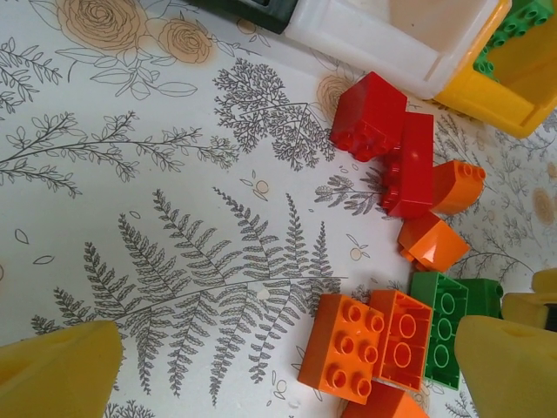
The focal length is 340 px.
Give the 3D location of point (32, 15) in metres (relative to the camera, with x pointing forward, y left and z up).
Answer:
(0.151, 0.112, 0.087)

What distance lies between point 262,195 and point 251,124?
42 millimetres

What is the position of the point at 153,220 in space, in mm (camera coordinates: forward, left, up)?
(158, 60, -5)

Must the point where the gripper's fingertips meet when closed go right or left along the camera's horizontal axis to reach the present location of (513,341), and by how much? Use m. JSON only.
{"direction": "right", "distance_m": 0.048}

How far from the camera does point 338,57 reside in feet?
0.669

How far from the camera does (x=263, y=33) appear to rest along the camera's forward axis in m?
0.212

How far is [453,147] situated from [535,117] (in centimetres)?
6.9

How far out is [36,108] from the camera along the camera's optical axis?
144 mm

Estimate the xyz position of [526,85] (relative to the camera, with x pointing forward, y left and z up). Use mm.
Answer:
(291, -213, 107)

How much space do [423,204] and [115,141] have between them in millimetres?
172

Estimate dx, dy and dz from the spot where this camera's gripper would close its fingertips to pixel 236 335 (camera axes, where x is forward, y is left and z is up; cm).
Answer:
(7.3, 2.4, -2.8)

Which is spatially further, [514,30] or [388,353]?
[514,30]

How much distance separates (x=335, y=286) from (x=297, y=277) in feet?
0.088

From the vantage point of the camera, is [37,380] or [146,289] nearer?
[37,380]

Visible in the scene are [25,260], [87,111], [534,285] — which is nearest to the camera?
[25,260]

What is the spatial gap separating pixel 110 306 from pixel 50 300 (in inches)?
0.86

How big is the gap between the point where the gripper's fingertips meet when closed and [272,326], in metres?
0.087

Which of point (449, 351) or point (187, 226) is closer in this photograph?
point (187, 226)

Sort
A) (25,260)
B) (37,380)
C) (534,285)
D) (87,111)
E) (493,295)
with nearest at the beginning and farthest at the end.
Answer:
(37,380) < (25,260) < (87,111) < (493,295) < (534,285)

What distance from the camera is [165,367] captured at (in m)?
0.148

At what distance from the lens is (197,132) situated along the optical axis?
178mm

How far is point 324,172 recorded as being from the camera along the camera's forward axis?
21.3 cm

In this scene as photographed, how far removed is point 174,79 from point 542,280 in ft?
0.915

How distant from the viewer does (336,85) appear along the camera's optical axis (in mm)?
235

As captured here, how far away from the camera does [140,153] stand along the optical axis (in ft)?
0.531

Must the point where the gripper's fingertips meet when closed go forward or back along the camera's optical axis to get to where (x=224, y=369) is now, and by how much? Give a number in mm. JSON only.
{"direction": "forward", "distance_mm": 67}

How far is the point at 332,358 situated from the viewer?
6.62 inches
